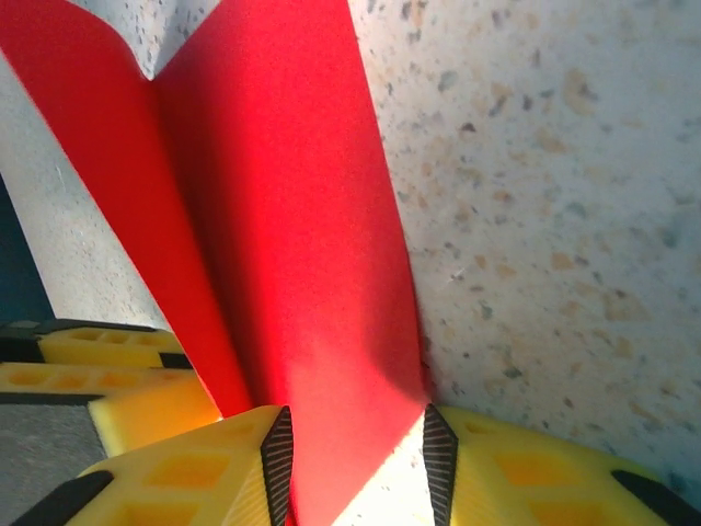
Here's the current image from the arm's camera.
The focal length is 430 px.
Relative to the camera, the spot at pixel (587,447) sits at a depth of 69 millimeters.
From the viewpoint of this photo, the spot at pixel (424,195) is 77 millimeters away.
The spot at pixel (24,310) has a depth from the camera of 588 millimeters.
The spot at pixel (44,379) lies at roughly 119 millimeters from the camera.
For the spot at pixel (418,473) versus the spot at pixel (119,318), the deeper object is the spot at pixel (119,318).
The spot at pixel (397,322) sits 92 millimeters from the camera.
